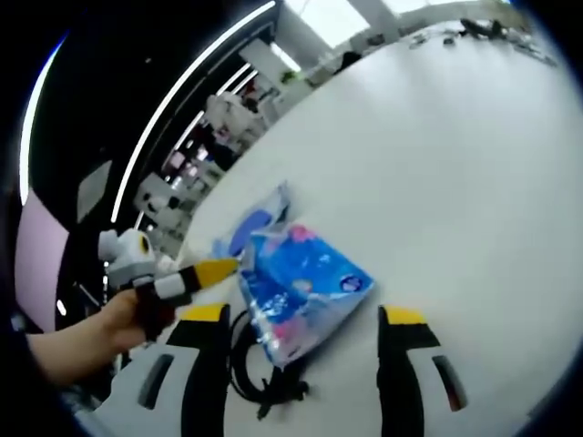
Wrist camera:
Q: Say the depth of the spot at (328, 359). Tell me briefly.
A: The estimated depth of the spot at (328, 359) from the camera is 0.126 m.
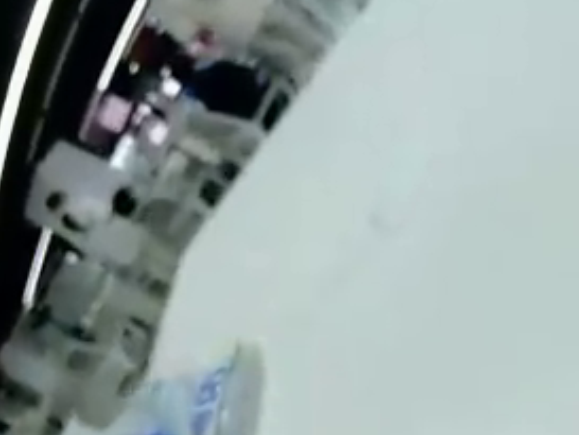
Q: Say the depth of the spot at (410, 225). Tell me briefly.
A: The estimated depth of the spot at (410, 225) from the camera is 0.389 m.
